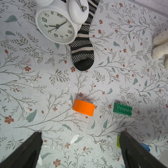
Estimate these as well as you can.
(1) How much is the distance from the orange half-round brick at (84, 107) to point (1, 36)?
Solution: approx. 27.8 cm
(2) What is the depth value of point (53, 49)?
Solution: approx. 28.1 cm
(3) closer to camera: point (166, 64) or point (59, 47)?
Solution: point (59, 47)
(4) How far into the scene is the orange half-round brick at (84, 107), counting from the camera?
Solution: approx. 26.0 cm
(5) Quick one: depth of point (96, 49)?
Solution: approx. 33.2 cm
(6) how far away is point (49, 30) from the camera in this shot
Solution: approx. 24.6 cm
